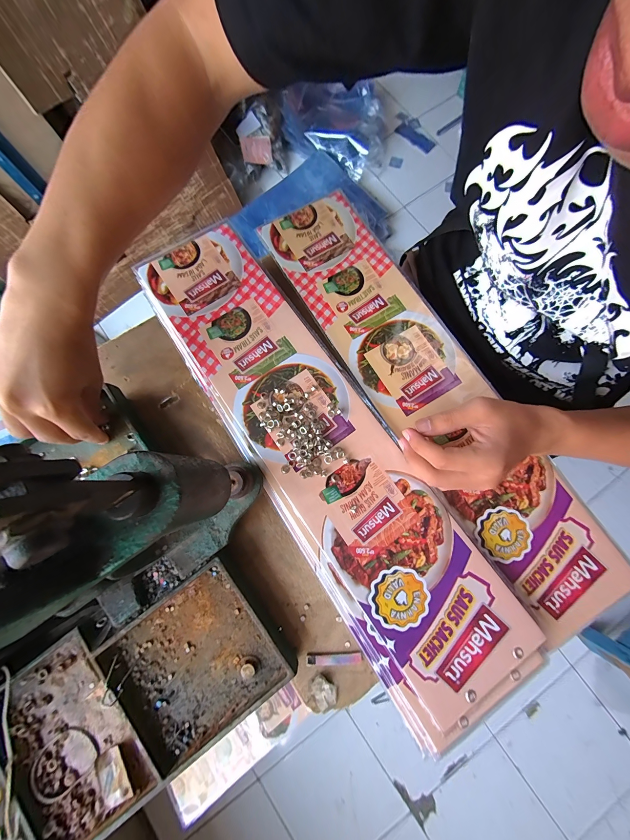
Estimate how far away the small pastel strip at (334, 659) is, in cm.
29.0
